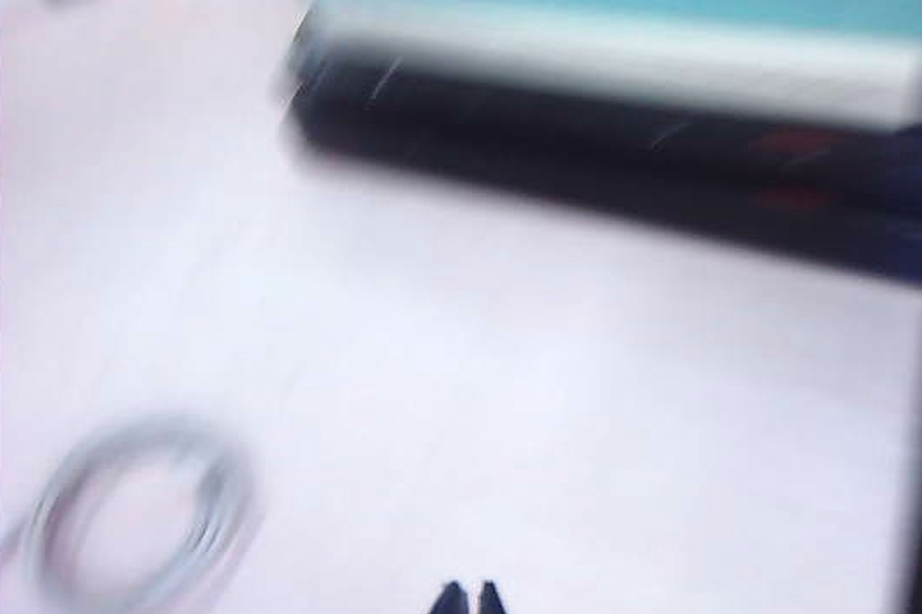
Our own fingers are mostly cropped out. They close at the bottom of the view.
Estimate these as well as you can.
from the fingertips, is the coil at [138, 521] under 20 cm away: No.
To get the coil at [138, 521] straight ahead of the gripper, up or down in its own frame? Down.
